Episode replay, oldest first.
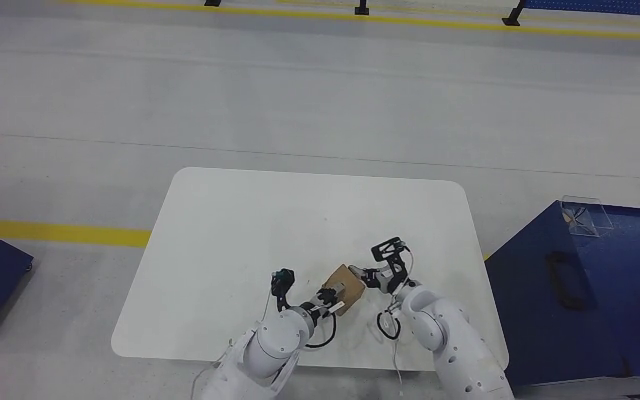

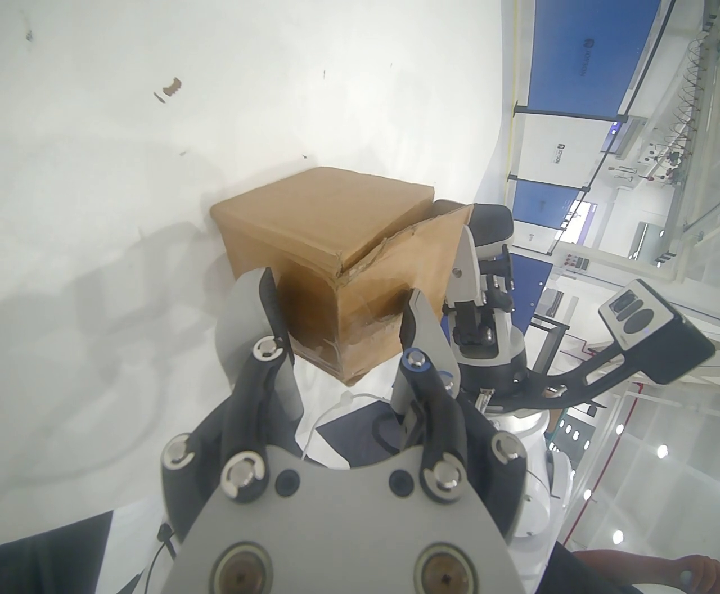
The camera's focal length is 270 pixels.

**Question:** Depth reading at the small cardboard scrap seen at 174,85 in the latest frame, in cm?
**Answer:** ~9.9 centimetres.

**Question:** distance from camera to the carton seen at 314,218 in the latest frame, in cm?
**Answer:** ~11.4 centimetres.

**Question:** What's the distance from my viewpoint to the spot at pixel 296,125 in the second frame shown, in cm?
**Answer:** ~15.0 centimetres.

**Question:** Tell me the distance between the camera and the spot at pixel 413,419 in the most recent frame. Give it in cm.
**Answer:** ~8.2 centimetres.

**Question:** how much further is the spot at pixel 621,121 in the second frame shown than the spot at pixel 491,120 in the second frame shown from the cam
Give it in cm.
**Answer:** ~207.3 centimetres.

